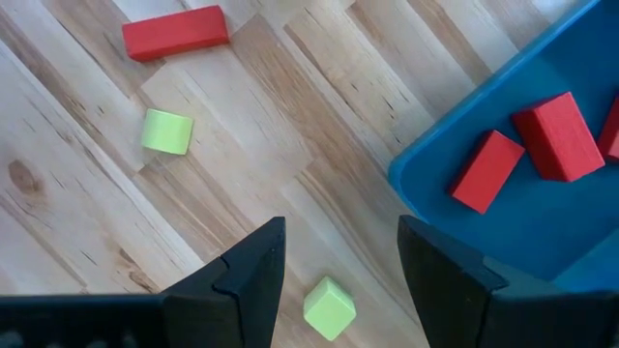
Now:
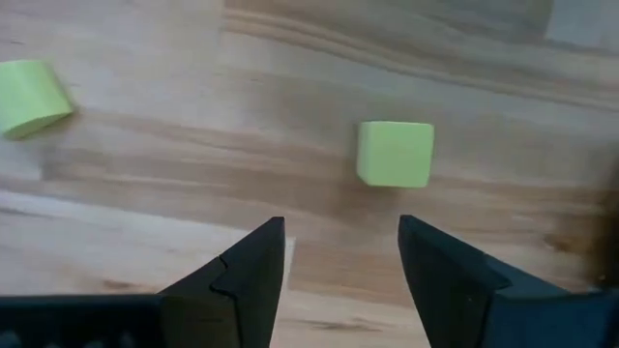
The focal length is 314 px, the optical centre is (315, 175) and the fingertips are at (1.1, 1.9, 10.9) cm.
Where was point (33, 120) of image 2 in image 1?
[162, 150]
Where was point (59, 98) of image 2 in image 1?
[185, 146]
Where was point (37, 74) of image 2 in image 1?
[185, 128]
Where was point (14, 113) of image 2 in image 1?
[159, 143]
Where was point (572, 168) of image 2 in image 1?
out of view
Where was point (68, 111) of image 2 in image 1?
[182, 153]
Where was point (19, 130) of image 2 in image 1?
[152, 148]
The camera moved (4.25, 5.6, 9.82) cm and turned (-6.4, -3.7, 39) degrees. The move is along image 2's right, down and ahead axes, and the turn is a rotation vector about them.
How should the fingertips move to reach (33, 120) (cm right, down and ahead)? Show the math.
In image 1: (162, 150)
Lens distortion: small
Corrected for the turn = (162, 150) rotated by (6.4, 3.7, -39) degrees = (192, 211)
Parallax in x = 192 - 33 = 159 px
Pixels from centre = 192 - 315 = -123 px
Depth = (focal length * move right - pixels from centre * move ahead) / parallax = (314 * 4.25 - (-123) * 9.82) / 159 = (1334.5 - (-1207.86)) / 159 = 2542.36 / 159 = 16.0 cm
Right of the camera ≈ -14.6 cm
Down from the camera ≈ -2.8 cm
Offset = (right, down, depth) - fingertips = (-14.6, -2.8, 16.0) - (1.1, 1.9, 10.9) = (-15.7, -4.7, 5.1) cm
Between the fingers? no
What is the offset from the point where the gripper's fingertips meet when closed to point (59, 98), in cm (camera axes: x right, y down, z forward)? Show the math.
In image 1: (185, 146)
Lens distortion: small
Corrected for the turn = (185, 146) rotated by (6.4, 3.7, -39) degrees = (206, 194)
Parallax in x = 206 - 59 = 147 px
Pixels from centre = 206 - 315 = -109 px
Depth = (focal length * move right - pixels from centre * move ahead) / parallax = (314 * 4.25 - (-109) * 9.82) / 147 = (1334.5 - (-1070.38)) / 147 = 2404.88 / 147 = 16.4 cm
Right of the camera ≈ -13.6 cm
Down from the camera ≈ -4.1 cm
Offset = (right, down, depth) - fingertips = (-13.6, -4.1, 16.4) - (1.1, 1.9, 10.9) = (-14.7, -6.0, 5.5) cm
Between the fingers? no
